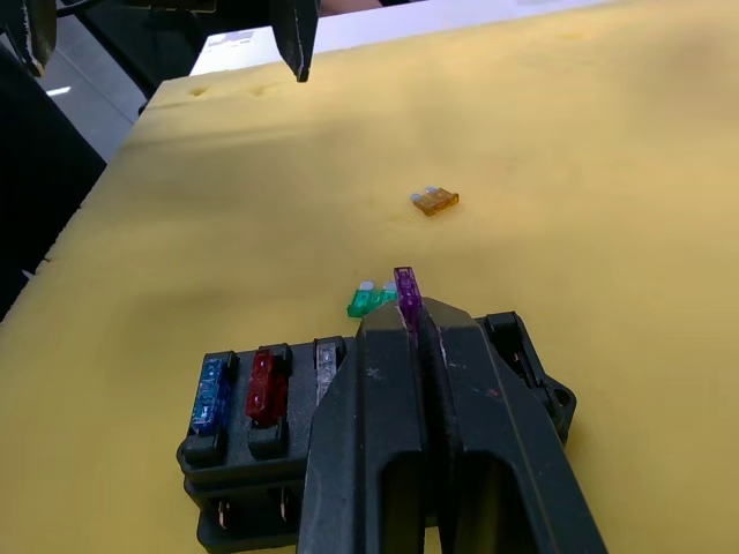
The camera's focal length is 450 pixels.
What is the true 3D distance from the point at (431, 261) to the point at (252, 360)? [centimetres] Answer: Around 8.9 cm
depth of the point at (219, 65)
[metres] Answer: Around 0.435 m
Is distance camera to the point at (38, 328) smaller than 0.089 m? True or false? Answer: False
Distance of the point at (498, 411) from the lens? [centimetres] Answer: Around 6.2 cm
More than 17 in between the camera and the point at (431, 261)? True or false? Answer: False
